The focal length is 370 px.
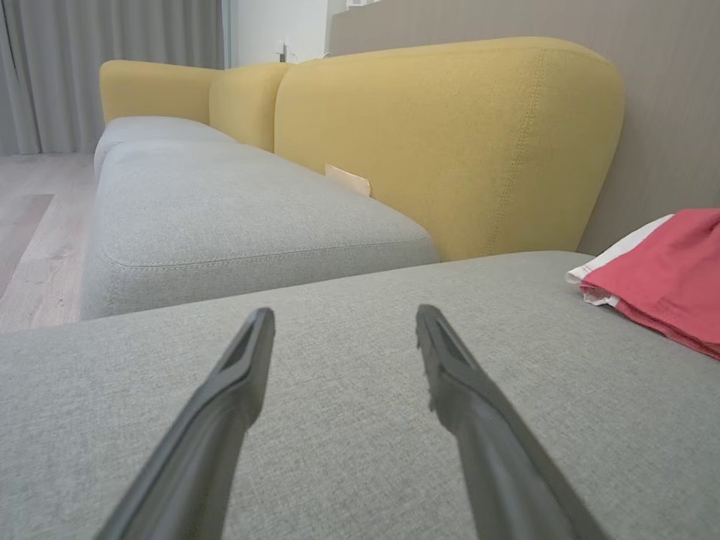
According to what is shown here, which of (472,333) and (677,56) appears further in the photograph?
(677,56)

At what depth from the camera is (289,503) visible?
0.447ft

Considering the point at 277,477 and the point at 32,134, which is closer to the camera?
the point at 277,477

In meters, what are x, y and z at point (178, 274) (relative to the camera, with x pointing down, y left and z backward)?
(0.006, 0.224, -0.443)

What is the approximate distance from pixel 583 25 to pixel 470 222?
50.2 centimetres

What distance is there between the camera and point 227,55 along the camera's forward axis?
10.038 ft

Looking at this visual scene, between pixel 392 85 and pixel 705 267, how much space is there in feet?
2.27

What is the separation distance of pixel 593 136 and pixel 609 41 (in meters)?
0.25

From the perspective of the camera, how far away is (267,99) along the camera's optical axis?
1494 millimetres

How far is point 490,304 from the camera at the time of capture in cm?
32.4

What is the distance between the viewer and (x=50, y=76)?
102.17 inches

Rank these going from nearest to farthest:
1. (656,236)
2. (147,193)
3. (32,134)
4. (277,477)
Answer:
(277,477), (656,236), (147,193), (32,134)

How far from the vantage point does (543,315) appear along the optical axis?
31.3cm

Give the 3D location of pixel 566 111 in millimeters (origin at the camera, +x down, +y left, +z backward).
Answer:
(-253, -329, -601)

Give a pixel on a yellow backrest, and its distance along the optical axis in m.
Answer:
(448,143), 0.703 m

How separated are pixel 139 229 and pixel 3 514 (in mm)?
434

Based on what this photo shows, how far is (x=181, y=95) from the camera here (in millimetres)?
2325

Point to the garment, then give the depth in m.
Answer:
(703, 284), 0.316 m

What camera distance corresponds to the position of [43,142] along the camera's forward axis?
8.898ft
